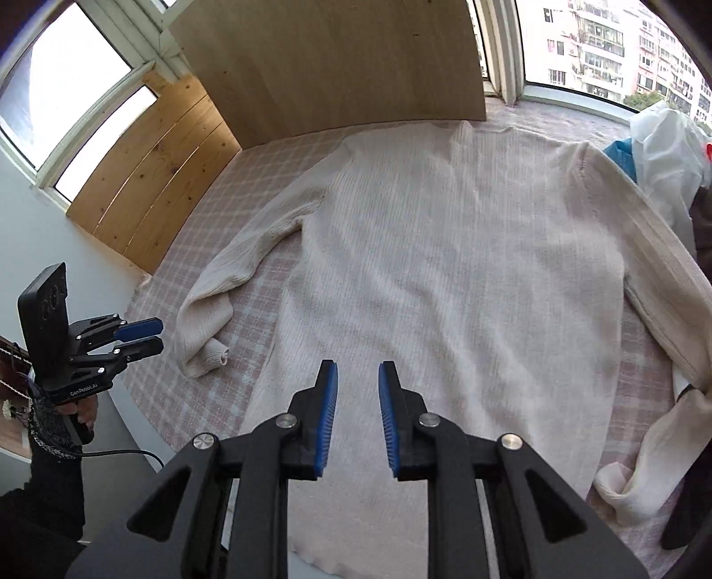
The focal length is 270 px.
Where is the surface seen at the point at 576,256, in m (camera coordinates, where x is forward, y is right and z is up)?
(0.192, 0.204, 0.038)

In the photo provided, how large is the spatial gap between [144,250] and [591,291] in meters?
0.719

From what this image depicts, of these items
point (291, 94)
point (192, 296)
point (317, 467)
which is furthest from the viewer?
point (291, 94)

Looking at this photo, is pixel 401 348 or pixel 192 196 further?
pixel 192 196

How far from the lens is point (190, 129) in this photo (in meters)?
0.480

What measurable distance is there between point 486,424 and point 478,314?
0.090 meters

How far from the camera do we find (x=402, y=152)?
0.331m

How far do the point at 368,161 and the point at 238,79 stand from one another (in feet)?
1.117

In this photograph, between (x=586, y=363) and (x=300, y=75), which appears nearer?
(x=586, y=363)

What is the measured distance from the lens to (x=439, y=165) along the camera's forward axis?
296 millimetres

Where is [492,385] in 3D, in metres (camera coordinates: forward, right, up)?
(0.184, 0.105, -0.068)

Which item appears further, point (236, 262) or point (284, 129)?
point (284, 129)

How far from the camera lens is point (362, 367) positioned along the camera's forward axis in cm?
23.0

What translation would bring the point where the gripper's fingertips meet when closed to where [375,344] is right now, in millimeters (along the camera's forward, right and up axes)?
(106, 16, -4)

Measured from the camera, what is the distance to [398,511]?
0.165 m

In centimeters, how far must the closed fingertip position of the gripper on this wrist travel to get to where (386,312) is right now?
11.9

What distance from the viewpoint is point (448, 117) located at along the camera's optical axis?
1.117 feet

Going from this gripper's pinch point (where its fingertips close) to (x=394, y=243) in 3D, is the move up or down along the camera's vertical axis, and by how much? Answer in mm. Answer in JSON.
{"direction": "up", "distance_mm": 91}

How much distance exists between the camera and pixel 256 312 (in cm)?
30.5

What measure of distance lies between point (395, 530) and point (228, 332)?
0.282 metres

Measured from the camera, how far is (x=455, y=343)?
8.24 inches

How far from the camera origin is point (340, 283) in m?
0.276

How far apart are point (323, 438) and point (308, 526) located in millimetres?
197

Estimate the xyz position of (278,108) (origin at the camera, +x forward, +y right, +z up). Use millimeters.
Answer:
(425, -151, 369)

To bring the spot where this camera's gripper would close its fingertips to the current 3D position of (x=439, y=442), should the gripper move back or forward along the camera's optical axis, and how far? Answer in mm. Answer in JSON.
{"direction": "back", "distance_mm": 64}

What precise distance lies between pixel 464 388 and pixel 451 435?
0.140 metres

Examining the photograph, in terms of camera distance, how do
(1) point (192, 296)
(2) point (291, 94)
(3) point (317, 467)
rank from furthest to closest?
1. (2) point (291, 94)
2. (1) point (192, 296)
3. (3) point (317, 467)
